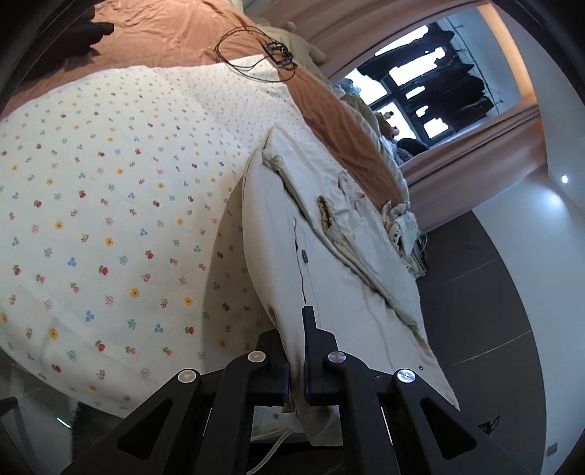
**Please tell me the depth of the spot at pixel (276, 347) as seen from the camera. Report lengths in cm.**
From where the picture was taken, the spot at pixel (276, 347) is about 8.5 cm away.

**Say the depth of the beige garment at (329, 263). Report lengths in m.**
The beige garment at (329, 263) lies at roughly 0.380 m from the camera.

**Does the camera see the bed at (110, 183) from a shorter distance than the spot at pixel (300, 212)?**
Yep

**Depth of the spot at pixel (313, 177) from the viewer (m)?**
Along the camera's viewing axis, the spot at pixel (313, 177) is 0.452 m out.

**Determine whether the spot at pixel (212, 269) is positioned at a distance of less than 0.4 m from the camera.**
Yep

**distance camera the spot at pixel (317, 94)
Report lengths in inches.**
Looking through the camera, the spot at pixel (317, 94) is about 28.1 in away.

